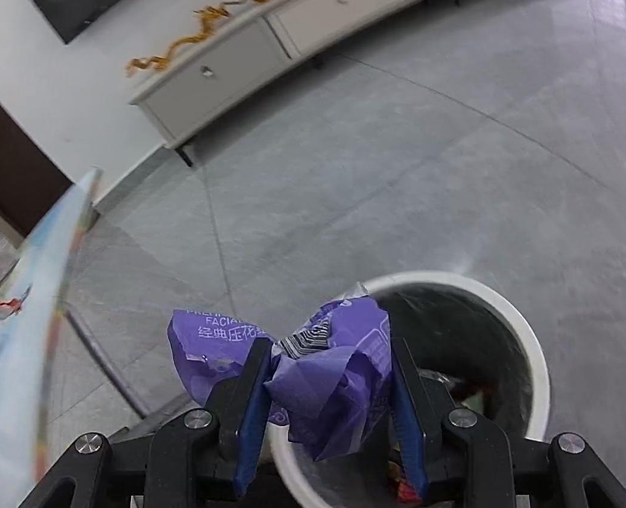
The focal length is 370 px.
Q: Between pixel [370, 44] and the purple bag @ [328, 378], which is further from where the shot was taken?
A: pixel [370, 44]
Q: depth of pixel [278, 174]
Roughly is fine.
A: 1.14 m
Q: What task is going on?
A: The gripper is putting a crumpled purple wrapper into a trash bin.
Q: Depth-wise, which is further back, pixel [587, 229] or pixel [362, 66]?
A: pixel [362, 66]
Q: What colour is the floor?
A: Grey
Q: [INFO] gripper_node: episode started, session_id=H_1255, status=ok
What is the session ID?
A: H_1255
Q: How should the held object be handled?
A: Keep a light but steady grip until it is fully over the opening, then let go.
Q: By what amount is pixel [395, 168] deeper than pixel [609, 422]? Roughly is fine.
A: 0.54 m
